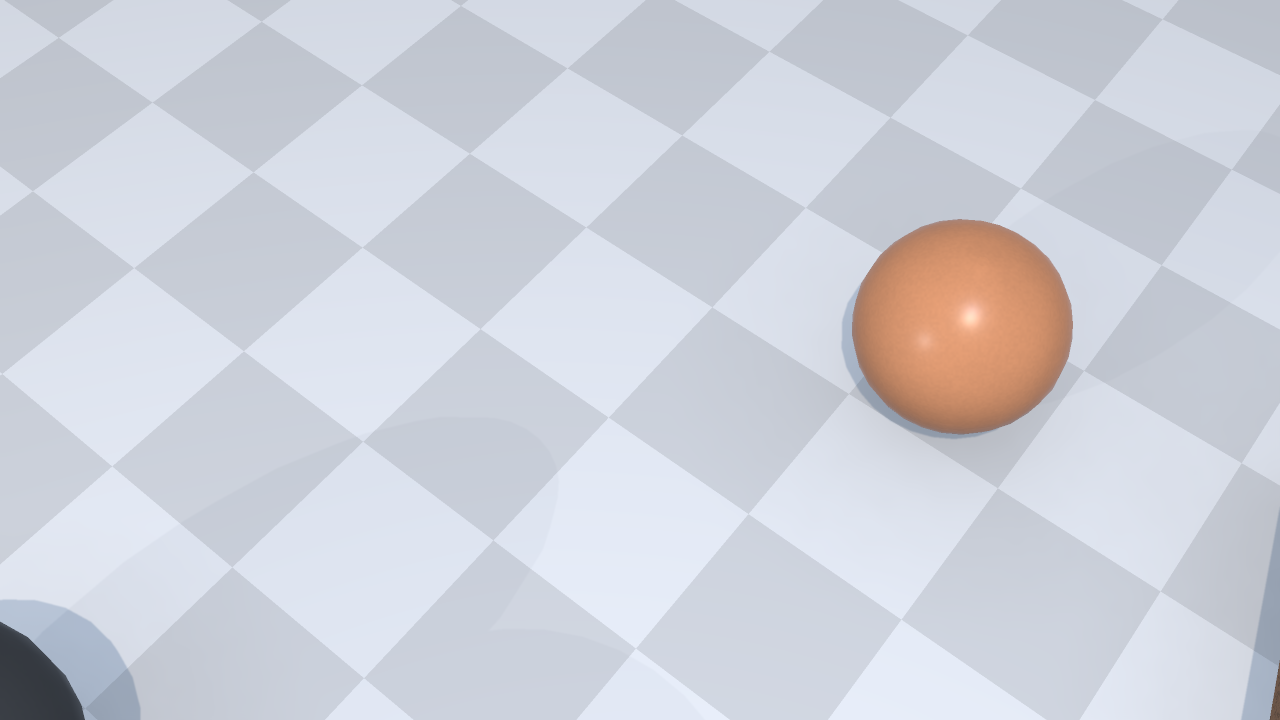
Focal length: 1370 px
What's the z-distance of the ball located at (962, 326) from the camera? 0.252 m
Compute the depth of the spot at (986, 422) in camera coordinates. 0.263 m
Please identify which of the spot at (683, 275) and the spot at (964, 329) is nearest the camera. The spot at (964, 329)
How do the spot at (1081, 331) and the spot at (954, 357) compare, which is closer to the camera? The spot at (954, 357)
